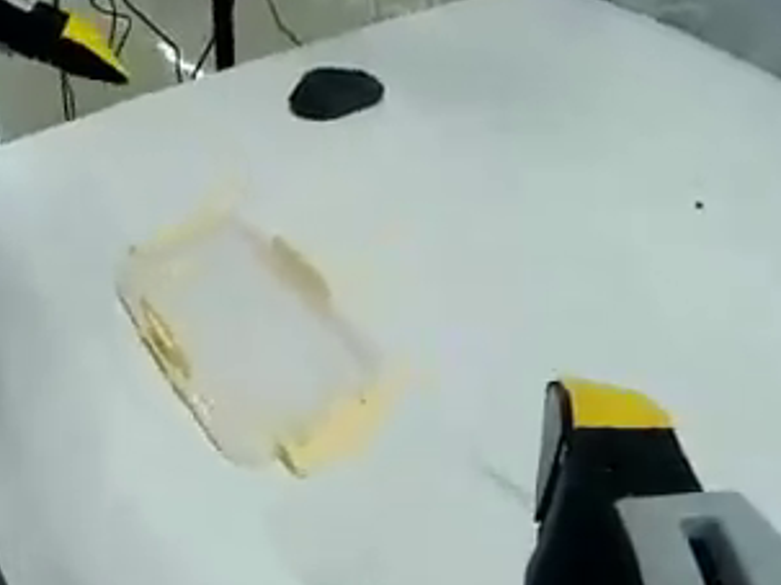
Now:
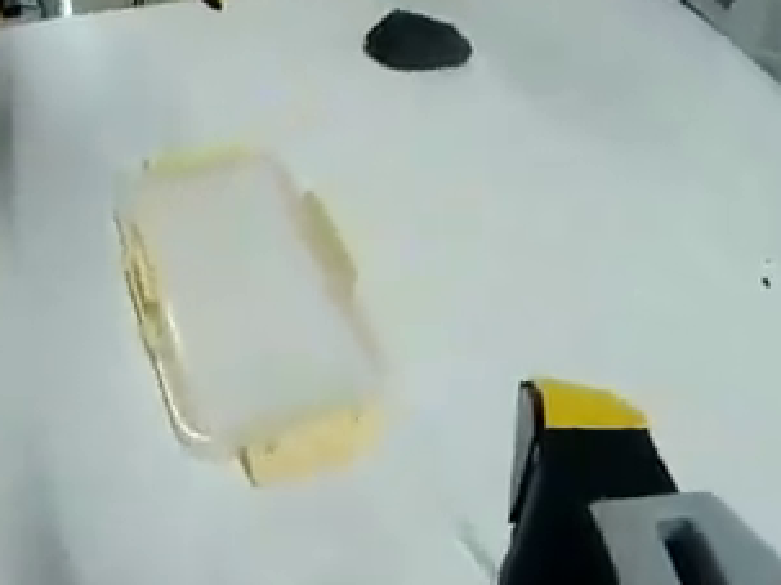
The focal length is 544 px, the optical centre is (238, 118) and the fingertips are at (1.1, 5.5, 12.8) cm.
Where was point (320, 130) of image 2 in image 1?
[270, 187]
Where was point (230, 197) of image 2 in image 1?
[213, 258]
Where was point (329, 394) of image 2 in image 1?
[335, 388]
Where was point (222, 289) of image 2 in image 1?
[227, 332]
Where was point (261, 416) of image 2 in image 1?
[288, 421]
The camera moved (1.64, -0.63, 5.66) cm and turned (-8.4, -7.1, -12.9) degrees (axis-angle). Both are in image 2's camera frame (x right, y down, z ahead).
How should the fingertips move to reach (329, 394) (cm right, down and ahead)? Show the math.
Match in image 1: (335, 388)
Lens distortion: too large to triangulate
Estimated depth ≈ 23.3 cm
Right of the camera ≈ 4.4 cm
Down from the camera ≈ 13.2 cm
From the fingertips = (right, down, depth) - fingertips = (4.4, 13.2, 23.3) - (1.1, 5.5, 12.8) = (3.3, 7.7, 10.5) cm
Between the fingers? no
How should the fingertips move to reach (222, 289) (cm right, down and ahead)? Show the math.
Match in image 1: (227, 332)
Lens distortion: too large to triangulate
Estimated depth ≈ 27.8 cm
Right of the camera ≈ -0.8 cm
Down from the camera ≈ 9.1 cm
From the fingertips = (right, down, depth) - fingertips = (-0.8, 9.1, 27.8) - (1.1, 5.5, 12.8) = (-1.9, 3.6, 15.0) cm
Between the fingers? no
